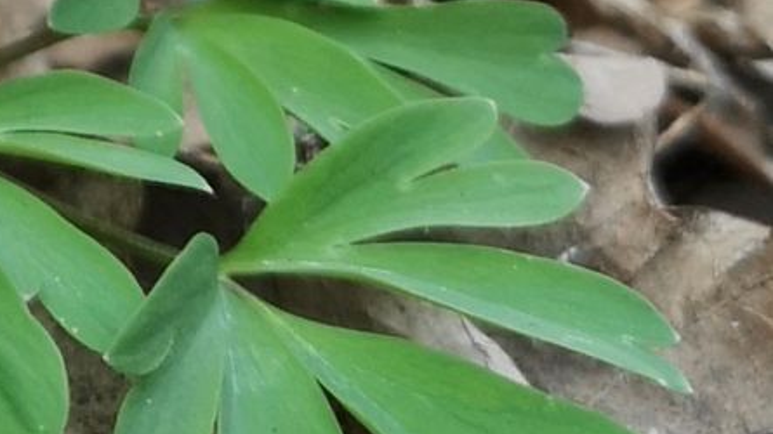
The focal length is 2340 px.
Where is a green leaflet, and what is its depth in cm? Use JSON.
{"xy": [461, 197], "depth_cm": 14.3}
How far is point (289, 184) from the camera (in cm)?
14.4
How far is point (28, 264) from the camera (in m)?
0.139
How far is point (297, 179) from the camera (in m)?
0.144
